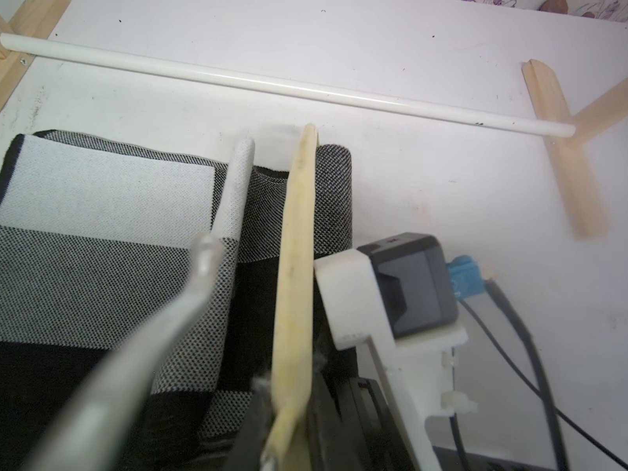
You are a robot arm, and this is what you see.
Q1. At what distance from the camera does the point at column 62, row 22 appear? Measure in centimetres.
A1. 26.6cm.

Q2. Measure how far the point at column 4, row 178 and the point at column 494, row 177 are from each other. Measure in centimetres.
A2. 44.2cm.

Q3. Which has the lower depth value, the point at column 4, row 178 or the point at column 494, row 177?
A3. The point at column 4, row 178.

Q4. Which would the camera see as farther away: the point at column 103, row 228 or the point at column 432, row 58?
A4. The point at column 432, row 58.

Q5. Is the point at column 258, row 100 less than 10cm from the camera? True or false?
A5. False.

